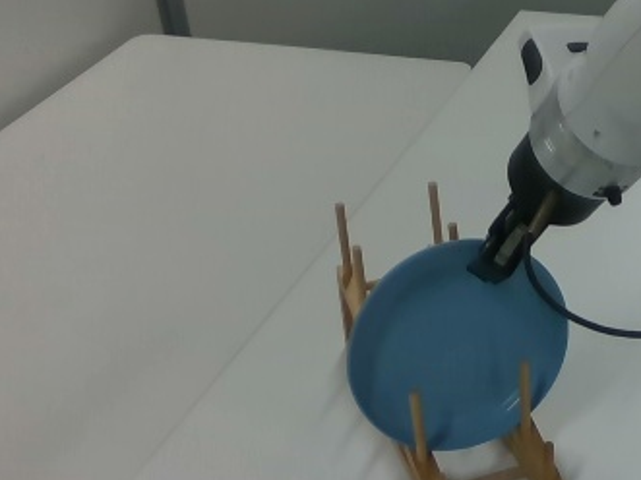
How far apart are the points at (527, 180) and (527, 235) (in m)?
0.049
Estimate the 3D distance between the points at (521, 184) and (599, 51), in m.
0.143
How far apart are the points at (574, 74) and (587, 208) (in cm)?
11.3
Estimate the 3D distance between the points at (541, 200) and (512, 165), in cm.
3.6
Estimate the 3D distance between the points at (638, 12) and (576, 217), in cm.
19.5
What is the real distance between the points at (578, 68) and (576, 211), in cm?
11.9
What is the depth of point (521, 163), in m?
0.832
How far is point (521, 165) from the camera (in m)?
0.831
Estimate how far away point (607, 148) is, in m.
0.752
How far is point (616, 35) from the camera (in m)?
0.697
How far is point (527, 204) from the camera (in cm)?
84.2
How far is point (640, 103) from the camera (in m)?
0.708
